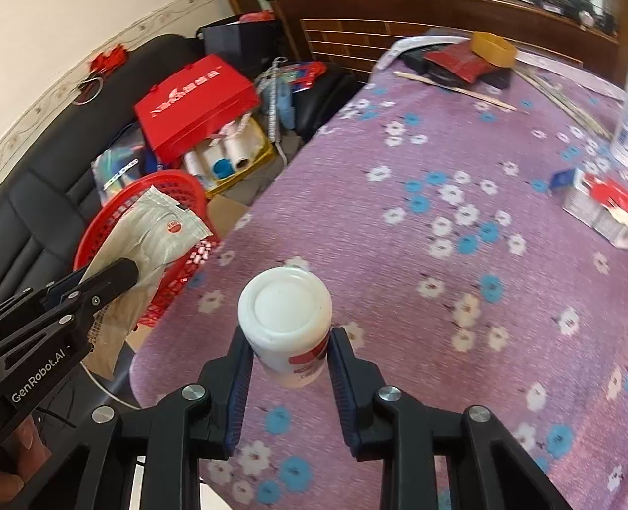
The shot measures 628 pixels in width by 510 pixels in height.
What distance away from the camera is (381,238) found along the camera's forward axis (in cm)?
26.7

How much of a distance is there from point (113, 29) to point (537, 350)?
63.86 inches

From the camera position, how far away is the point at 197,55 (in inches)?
38.90

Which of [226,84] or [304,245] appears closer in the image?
[304,245]

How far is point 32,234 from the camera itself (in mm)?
733

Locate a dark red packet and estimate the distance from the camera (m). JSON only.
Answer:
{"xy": [461, 61], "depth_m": 0.330}

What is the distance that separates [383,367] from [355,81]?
1.060 metres

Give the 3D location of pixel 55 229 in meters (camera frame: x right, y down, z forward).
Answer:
(-0.919, -0.096, 0.788)

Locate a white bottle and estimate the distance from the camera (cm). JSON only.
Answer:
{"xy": [286, 315], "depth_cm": 9.5}

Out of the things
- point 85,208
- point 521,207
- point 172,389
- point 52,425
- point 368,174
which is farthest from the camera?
point 85,208

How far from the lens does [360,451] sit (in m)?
0.067

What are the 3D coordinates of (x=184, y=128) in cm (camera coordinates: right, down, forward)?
(-36.4, -36.5, 75.6)

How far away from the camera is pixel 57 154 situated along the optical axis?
0.751 meters

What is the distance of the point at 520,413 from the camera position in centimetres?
15.8

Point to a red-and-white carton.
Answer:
[604, 206]

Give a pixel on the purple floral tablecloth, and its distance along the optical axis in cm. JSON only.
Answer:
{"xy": [466, 152], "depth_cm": 29.8}

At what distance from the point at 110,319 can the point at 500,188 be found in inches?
13.91

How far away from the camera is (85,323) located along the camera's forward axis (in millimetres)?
113

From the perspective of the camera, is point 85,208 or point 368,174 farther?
point 85,208

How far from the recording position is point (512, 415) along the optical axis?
15.9cm

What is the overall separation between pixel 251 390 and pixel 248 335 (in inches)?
5.72
